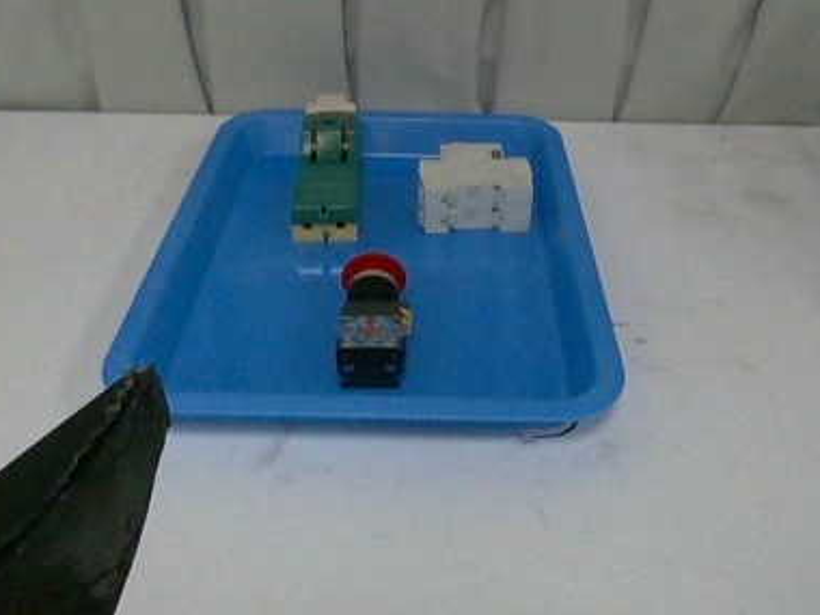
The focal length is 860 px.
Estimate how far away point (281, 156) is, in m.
0.674
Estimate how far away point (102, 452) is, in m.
0.083
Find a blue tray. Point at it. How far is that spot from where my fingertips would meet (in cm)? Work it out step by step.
Where the fingertips would meet: at (498, 379), depth ≈ 10.2 cm
Blue tray: at (234, 313), depth ≈ 51.2 cm
Ahead = object depth - fingertip depth = 51.2 - 10.2 = 41.0 cm
Right of the fingertips ≈ -12.1 cm
Down from the fingertips ≈ 4.7 cm
Straight-line distance = √(ahead² + right² + down²) = √(41.0² + (-12.1)² + 4.7²) = 43.0 cm
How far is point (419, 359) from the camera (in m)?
0.482
